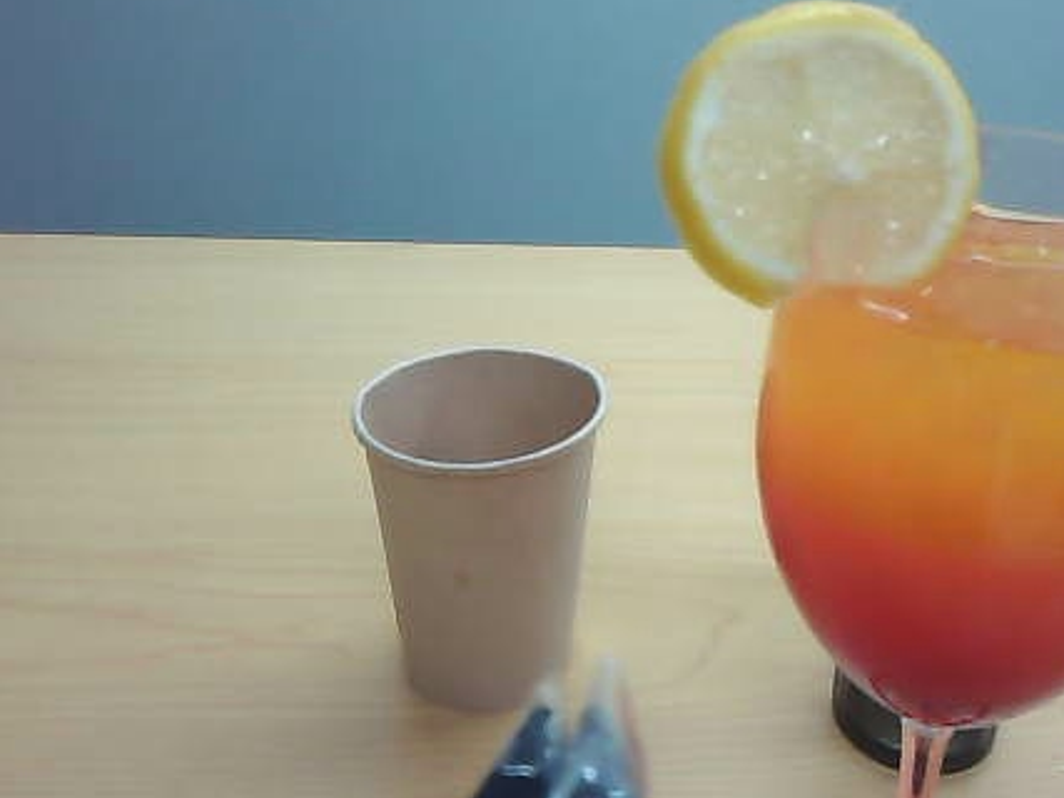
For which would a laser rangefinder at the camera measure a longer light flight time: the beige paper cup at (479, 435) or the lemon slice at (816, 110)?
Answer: the beige paper cup
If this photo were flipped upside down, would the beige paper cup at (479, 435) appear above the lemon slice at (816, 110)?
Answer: yes
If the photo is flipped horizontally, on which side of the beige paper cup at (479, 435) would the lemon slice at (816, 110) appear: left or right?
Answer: left
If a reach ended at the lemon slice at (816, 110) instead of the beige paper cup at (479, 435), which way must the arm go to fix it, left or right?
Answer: left
